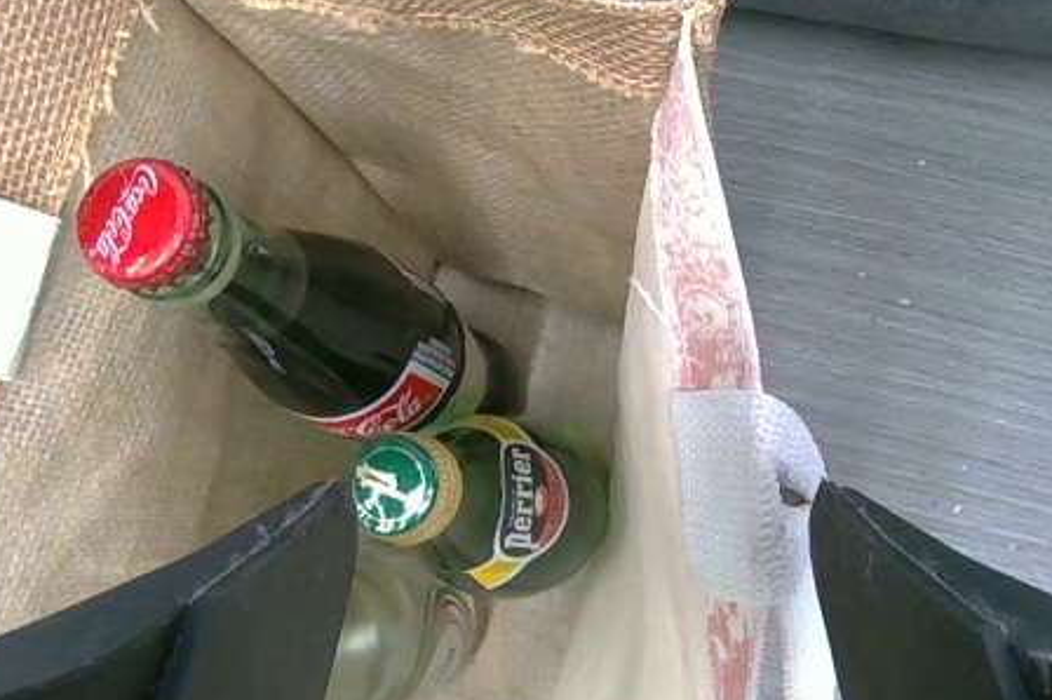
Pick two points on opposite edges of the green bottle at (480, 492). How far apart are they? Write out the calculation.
True size ≈ 5.4 cm
Endpoints: (440, 574), (516, 423)
Size in pixels = √((516 − 440)² + (574 − 423)²) = 169 px
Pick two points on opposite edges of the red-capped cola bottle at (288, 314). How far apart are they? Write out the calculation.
True size ≈ 4.3 cm
Endpoints: (250, 374), (338, 238)
Size in pixels = √((338 − 250)² + (374 − 238)²) = 162 px
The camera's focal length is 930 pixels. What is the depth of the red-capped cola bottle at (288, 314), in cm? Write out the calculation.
Distance from the camera = focal length × true size / size in pixels = 930 × 4.3 / 162 = 24.7 cm
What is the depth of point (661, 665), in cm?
25.1
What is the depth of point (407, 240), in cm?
38.5
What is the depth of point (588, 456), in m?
0.408
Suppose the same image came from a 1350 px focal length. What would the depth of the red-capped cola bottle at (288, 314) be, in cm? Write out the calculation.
Distance from the camera = focal length × true size / size in pixels = 1350 × 4.3 / 162 = 35.8 cm
